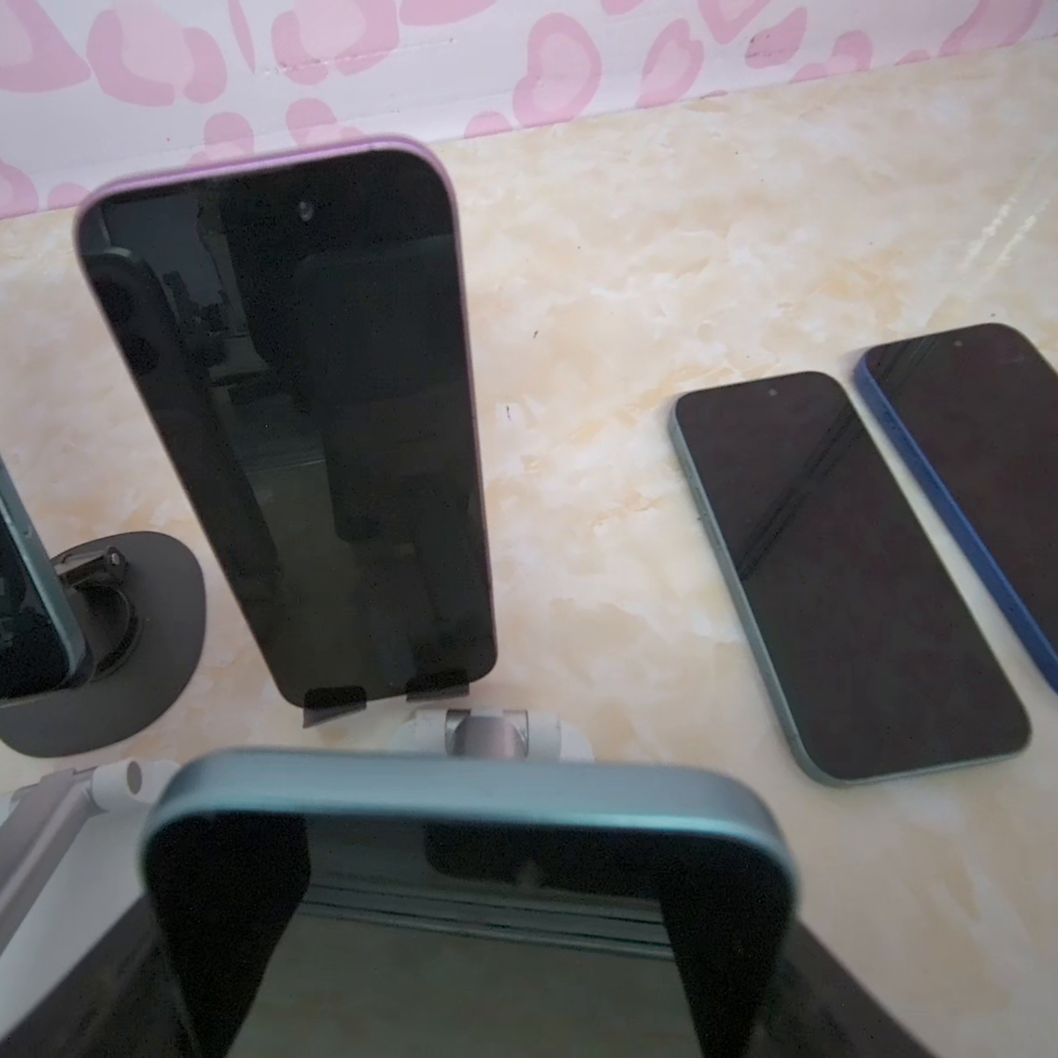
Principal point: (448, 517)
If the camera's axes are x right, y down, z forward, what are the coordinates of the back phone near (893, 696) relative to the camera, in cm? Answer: (14.0, 4.9, 18.8)
